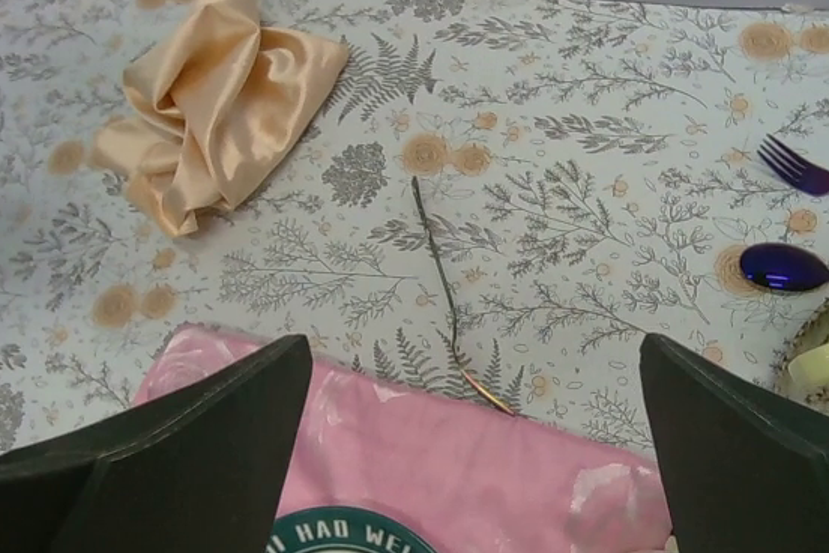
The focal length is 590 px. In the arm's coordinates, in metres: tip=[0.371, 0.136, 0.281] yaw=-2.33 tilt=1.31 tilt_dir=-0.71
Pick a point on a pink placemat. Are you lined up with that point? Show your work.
Pink placemat: pixel (532, 508)
Where the gripper would land if it went straight down: (546, 466)
Offset right in the picture ≈ -0.011 m
Offset up in the picture ≈ -0.024 m
Picture right, in the arm's axes = (cos(yaw), sin(yaw)) = (cos(-2.33), sin(-2.33)) = (-0.688, -0.725)
Picture up, in the arm's axes = (-sin(yaw), cos(yaw)) = (0.725, -0.688)
Move = offset right × picture right + offset up × picture up = -0.011 × (-0.688, -0.725) + (-0.024) × (0.725, -0.688) = (-0.010, 0.024) m
Goal = tip + move = (0.371, 0.136) + (-0.010, 0.024) = (0.361, 0.160) m
Distance to move = √((-0.010)² + 0.024²) = 0.026 m
Lined up (within 0.02 m)? 0.026 ≥ 0.02, so no
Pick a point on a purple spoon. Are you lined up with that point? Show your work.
Purple spoon: pixel (775, 266)
Where the gripper would land if it went straight down: (546, 466)
Offset right in the picture ≈ 0.162 m
Offset up in the picture ≈ 0.127 m
Picture right, in the arm's axes = (cos(yaw), sin(yaw)) = (cos(-2.33), sin(-2.33)) = (-0.688, -0.725)
Picture up, in the arm's axes = (-sin(yaw), cos(yaw)) = (0.725, -0.688)
Move = offset right × picture right + offset up × picture up = 0.162 × (-0.688, -0.725) + 0.127 × (0.725, -0.688) = (-0.019, -0.205) m
Goal = tip + move = (0.371, 0.136) + (-0.019, -0.205) = (0.352, -0.069) m
Distance to move = √((-0.019)² + (-0.205)²) = 0.206 m
Lined up (within 0.02 m)? 0.206 ≥ 0.02, so no
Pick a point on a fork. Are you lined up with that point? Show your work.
Fork: pixel (810, 178)
Where the gripper would land if it went straight down: (546, 466)
Offset right in the picture ≈ 0.199 m
Offset up in the picture ≈ 0.196 m
Picture right, in the arm's axes = (cos(yaw), sin(yaw)) = (cos(-2.33), sin(-2.33)) = (-0.688, -0.725)
Picture up, in the arm's axes = (-sin(yaw), cos(yaw)) = (0.725, -0.688)
Move = offset right × picture right + offset up × picture up = 0.199 × (-0.688, -0.725) + 0.196 × (0.725, -0.688) = (0.005, -0.279) m
Goal = tip + move = (0.371, 0.136) + (0.005, -0.279) = (0.376, -0.143) m
Distance to move = √(0.005² + (-0.279)²) = 0.279 m
Lined up (within 0.02 m)? 0.279 ≥ 0.02, so no
